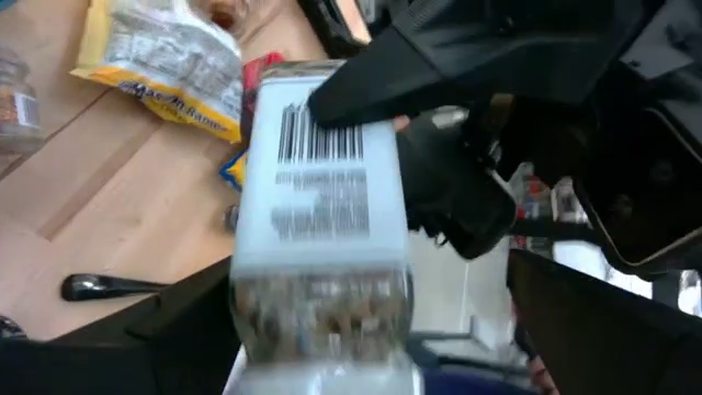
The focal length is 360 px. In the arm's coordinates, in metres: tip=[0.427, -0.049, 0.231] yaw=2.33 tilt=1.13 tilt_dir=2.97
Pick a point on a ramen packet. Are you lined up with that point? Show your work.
Ramen packet: pixel (159, 54)
Spot straight below the gripper: (49, 273)
Error right in the picture ≈ 0.026 m
Error up in the picture ≈ 0.163 m
Picture right, in the arm's axes = (cos(yaw), sin(yaw)) = (cos(2.33), sin(2.33)) = (-0.688, 0.725)
Picture up, in the arm's axes = (-sin(yaw), cos(yaw)) = (-0.725, -0.688)
Move = error right × picture right + error up × picture up = 0.026 × (-0.688, 0.725) + 0.163 × (-0.725, -0.688) = (-0.136, -0.093) m
Goal = tip + move = (0.427, -0.049) + (-0.136, -0.093) = (0.291, -0.142) m
Distance to move = √((-0.136)² + (-0.093)²) = 0.165 m
Lined up (within 0.02 m)? 0.165 ≥ 0.02, so no
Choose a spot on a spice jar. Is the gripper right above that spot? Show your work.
Spice jar: pixel (20, 133)
Spot straight below the gripper: (49, 273)
Error right in the picture ≈ -0.039 m
Error up in the picture ≈ 0.075 m
Picture right, in the arm's axes = (cos(yaw), sin(yaw)) = (cos(2.33), sin(2.33)) = (-0.688, 0.725)
Picture up, in the arm's axes = (-sin(yaw), cos(yaw)) = (-0.725, -0.688)
Move = error right × picture right + error up × picture up = -0.039 × (-0.688, 0.725) + 0.075 × (-0.725, -0.688) = (-0.028, -0.080) m
Goal = tip + move = (0.427, -0.049) + (-0.028, -0.080) = (0.399, -0.129) m
Distance to move = √((-0.028)² + (-0.080)²) = 0.085 m
Lined up (within 0.02 m)? 0.085 ≥ 0.02, so no
